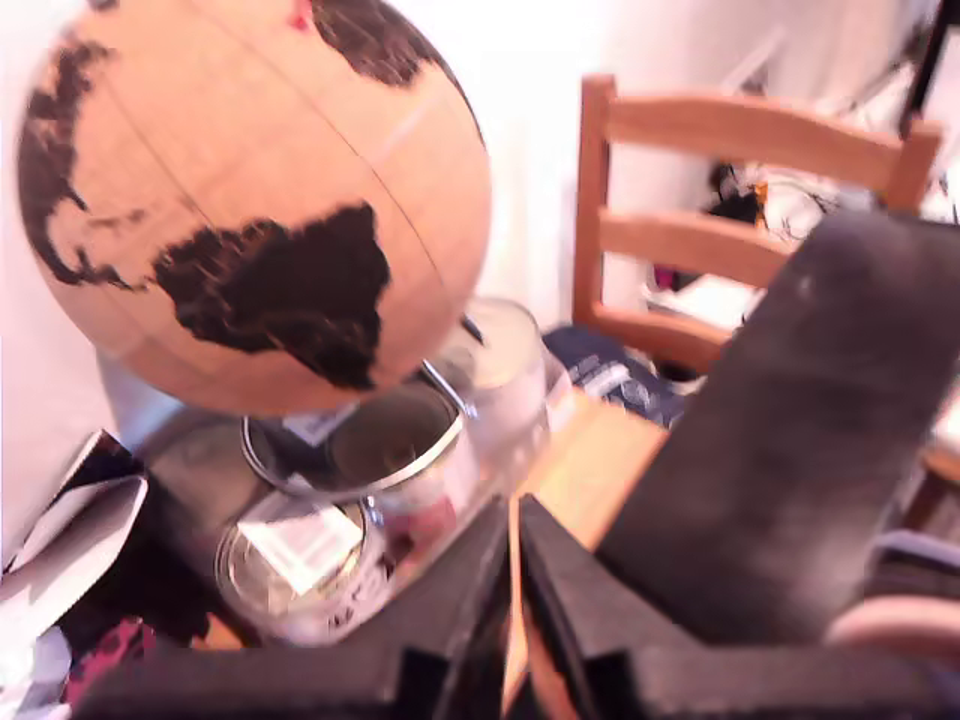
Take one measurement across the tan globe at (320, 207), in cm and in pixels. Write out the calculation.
Actual span ≈ 21.3 cm
Endpoints: (20, 207), (489, 207)
Apparent span = 489 − 20 = 469 px
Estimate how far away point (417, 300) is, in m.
0.32
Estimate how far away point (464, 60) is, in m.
0.62
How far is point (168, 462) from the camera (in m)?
0.50
